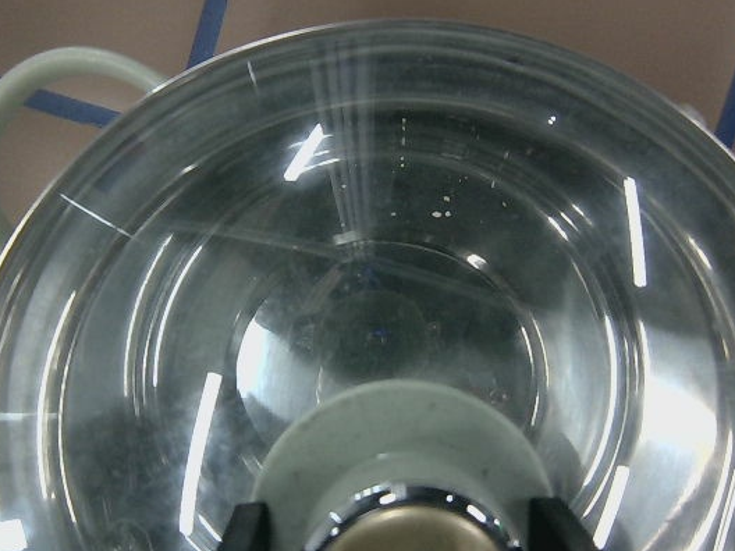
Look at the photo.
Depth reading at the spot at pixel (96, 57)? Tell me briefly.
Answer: Estimated at 18.3 cm.
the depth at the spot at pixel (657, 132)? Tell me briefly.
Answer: It's roughly 17.3 cm from the lens.
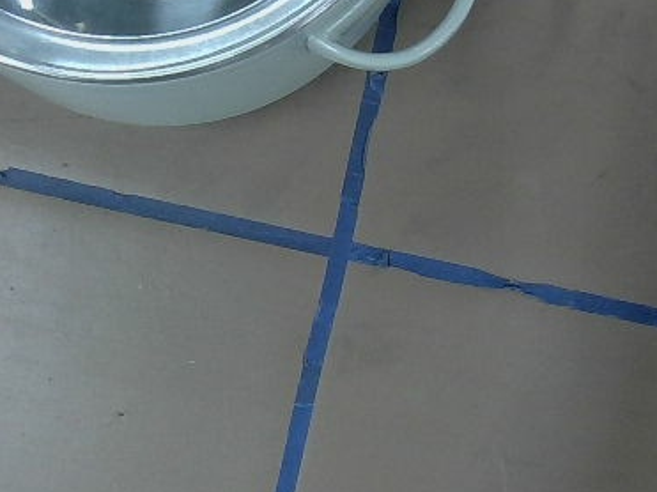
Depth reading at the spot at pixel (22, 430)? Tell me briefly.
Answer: Estimated at 42.2 cm.
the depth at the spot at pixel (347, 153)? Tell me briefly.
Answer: It's roughly 42.2 cm from the lens.
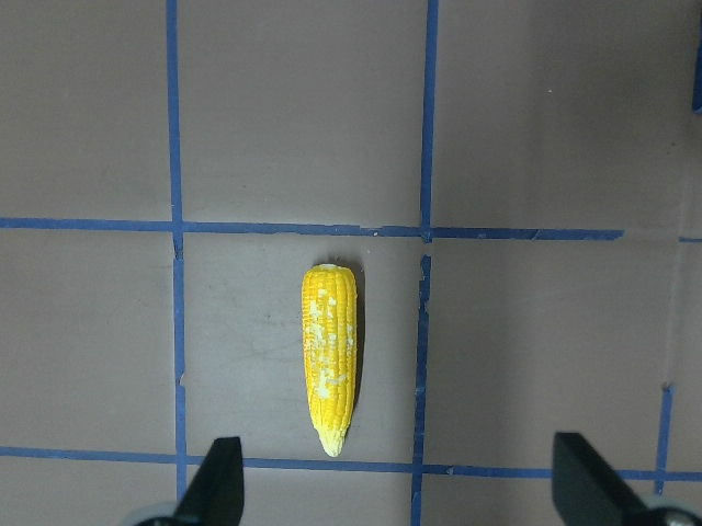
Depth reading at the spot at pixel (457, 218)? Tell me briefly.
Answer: Estimated at 53.8 cm.
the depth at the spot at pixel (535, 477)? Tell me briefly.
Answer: It's roughly 57.0 cm from the lens.
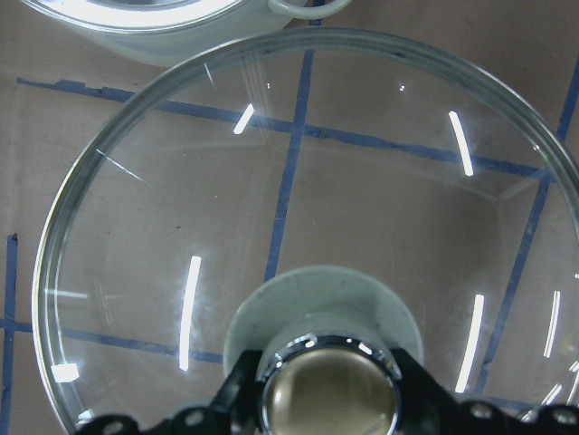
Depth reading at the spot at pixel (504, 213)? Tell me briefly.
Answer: Estimated at 39.3 cm.
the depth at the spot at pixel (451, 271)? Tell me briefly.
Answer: It's roughly 40.4 cm from the lens.
